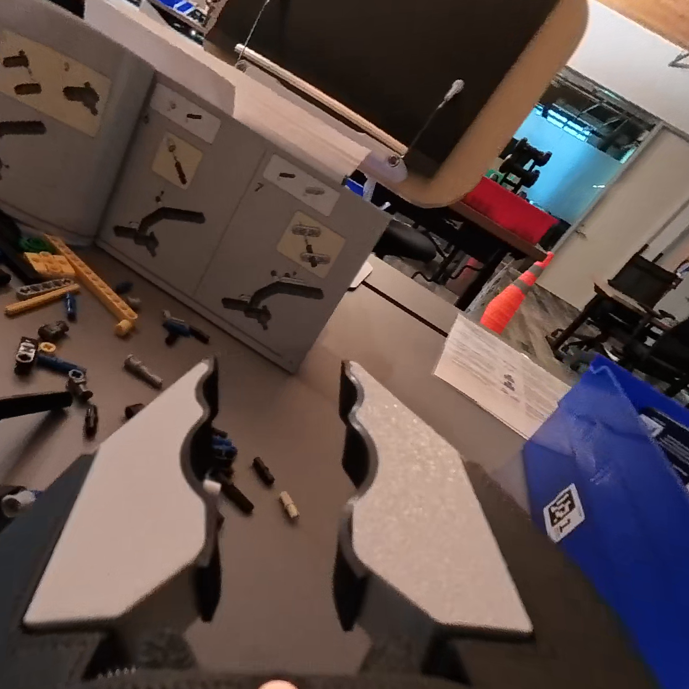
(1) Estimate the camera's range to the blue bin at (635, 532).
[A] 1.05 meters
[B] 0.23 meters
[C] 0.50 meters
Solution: B
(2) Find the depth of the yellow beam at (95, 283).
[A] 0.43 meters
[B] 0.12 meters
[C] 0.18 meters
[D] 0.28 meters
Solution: D
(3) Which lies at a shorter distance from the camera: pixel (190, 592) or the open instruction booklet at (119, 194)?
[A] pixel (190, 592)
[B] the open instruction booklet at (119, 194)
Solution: A
